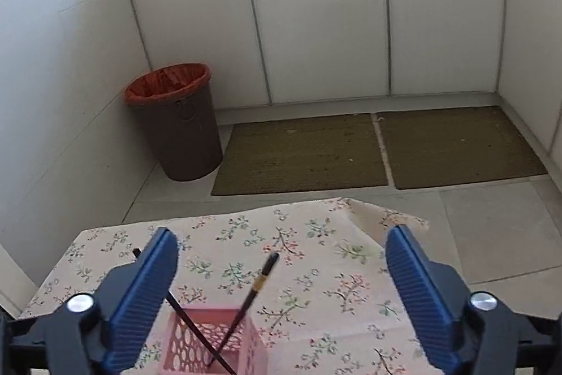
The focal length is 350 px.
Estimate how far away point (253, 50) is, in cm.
108.5
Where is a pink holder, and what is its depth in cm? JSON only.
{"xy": [186, 358], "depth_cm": 27.3}
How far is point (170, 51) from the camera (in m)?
1.11
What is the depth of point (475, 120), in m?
1.08
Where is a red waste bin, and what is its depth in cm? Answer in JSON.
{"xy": [171, 100], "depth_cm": 88.3}
